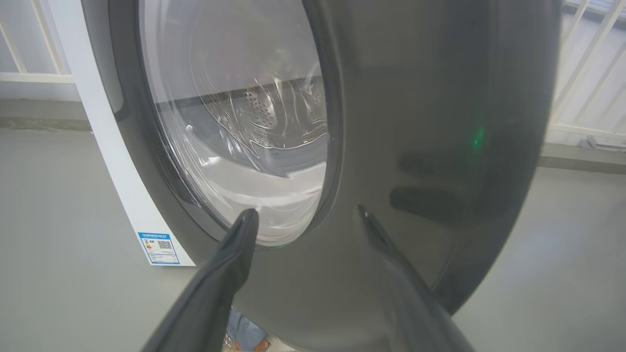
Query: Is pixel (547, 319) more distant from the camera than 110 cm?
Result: No.
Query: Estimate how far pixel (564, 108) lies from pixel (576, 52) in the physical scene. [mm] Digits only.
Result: 300
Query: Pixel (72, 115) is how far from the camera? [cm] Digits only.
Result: 111.3
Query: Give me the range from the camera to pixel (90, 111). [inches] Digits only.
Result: 14.4
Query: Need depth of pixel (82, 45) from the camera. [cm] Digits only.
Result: 31.7
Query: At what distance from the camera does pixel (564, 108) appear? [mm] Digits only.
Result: 1269
